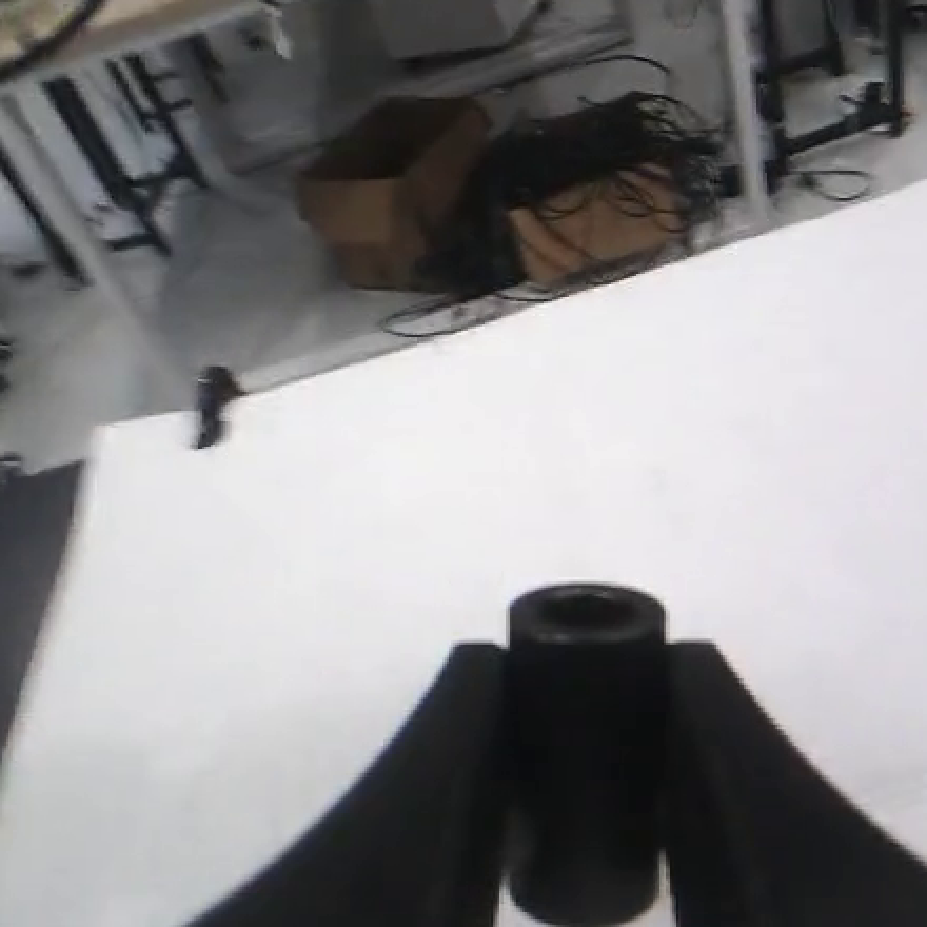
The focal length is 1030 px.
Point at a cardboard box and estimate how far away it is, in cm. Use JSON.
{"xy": [382, 190], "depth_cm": 201.9}
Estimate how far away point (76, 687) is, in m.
0.569
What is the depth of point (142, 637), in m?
0.585
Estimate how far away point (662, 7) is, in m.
2.934
